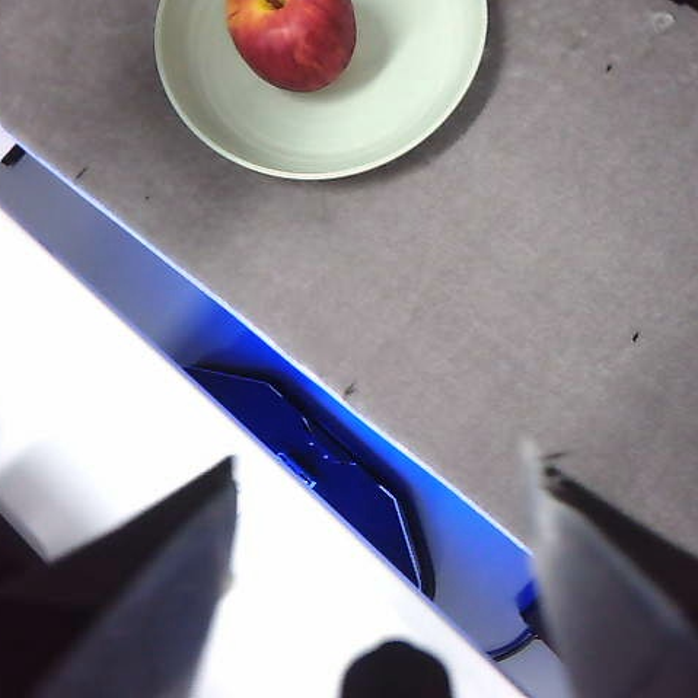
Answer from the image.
> Quick one: lateral offset from the jaws to the green plate at column 411, row 70? (Unit: inches)
0.6 in right.
> displacement to the apple at column 295, row 42, fingertip origin, gripper axes
(Unit: inches)
1.9 in left / 3.8 in up / 10.6 in forward.
> What is the projected distance from the fingertips to the green plate at column 411, row 70 along the approach direction? (Unit: inches)
12.6 in.
